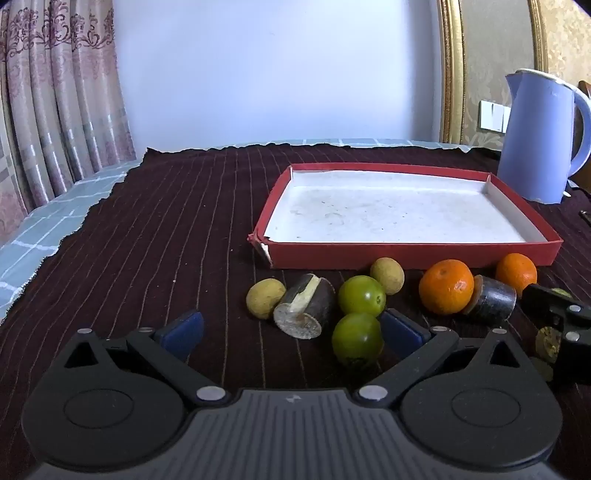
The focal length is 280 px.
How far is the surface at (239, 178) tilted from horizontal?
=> 0°
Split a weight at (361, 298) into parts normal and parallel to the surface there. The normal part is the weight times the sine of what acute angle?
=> 65°
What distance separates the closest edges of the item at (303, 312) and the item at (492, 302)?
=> 9.4 cm
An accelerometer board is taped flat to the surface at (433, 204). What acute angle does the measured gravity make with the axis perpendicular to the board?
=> 1°
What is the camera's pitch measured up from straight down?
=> 57°
